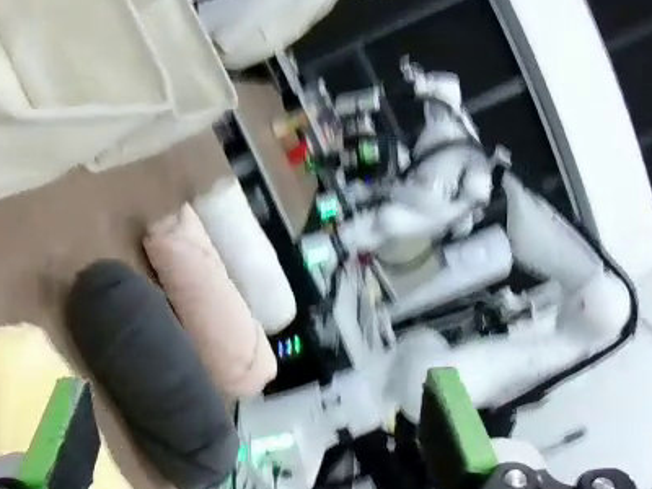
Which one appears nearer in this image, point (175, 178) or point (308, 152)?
point (175, 178)

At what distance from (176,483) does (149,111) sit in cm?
30.7

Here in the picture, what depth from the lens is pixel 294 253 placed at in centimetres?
205.2

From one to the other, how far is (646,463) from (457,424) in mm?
3495

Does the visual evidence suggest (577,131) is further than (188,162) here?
Yes

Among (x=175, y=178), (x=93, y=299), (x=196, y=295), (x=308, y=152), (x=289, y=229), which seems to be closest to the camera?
(x=93, y=299)

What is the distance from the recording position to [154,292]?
451 mm

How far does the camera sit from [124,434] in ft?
1.481

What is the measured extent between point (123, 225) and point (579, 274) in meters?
0.738

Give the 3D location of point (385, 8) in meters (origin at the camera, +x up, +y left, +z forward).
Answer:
(1.727, -0.472, 4.131)

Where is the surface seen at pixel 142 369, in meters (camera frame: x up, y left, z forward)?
(-0.097, 0.140, 0.434)

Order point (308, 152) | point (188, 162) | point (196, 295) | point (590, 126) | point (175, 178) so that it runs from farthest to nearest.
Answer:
1. point (590, 126)
2. point (308, 152)
3. point (188, 162)
4. point (175, 178)
5. point (196, 295)

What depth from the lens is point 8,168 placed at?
32.0 centimetres

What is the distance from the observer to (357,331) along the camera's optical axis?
8.484 ft

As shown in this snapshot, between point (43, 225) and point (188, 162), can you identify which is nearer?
point (43, 225)

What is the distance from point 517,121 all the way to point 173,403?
431.0cm

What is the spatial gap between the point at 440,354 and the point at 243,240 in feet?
1.283

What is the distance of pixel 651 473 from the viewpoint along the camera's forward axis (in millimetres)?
2784

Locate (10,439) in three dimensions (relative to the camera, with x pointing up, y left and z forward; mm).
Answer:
(-102, 158, 260)

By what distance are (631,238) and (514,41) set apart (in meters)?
1.776

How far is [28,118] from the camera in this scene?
25.9cm

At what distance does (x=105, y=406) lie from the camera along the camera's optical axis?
0.440 m

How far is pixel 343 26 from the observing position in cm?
418.6
